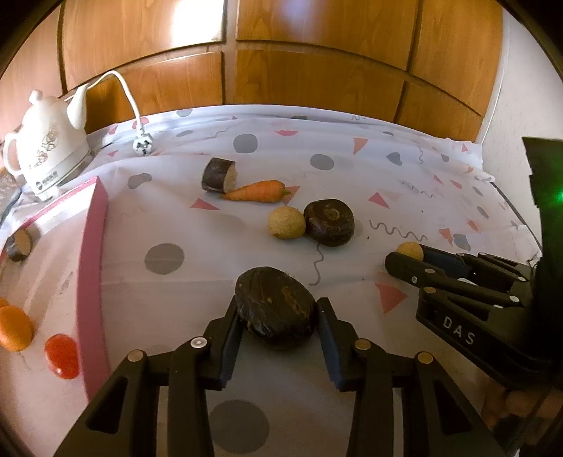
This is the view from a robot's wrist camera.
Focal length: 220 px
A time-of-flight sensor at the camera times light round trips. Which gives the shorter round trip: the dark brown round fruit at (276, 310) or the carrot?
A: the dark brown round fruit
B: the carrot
A: the dark brown round fruit
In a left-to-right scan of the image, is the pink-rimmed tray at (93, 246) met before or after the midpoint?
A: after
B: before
B: before
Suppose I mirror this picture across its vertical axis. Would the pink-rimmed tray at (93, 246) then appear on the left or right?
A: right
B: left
A: right
